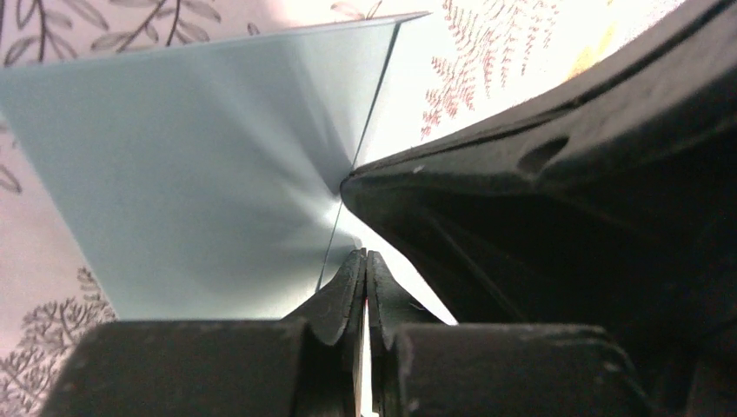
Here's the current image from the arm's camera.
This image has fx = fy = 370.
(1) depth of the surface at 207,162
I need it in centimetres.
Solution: about 8.7 cm
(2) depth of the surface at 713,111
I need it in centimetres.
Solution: about 3.2 cm
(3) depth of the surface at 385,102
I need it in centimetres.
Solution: about 12.3 cm
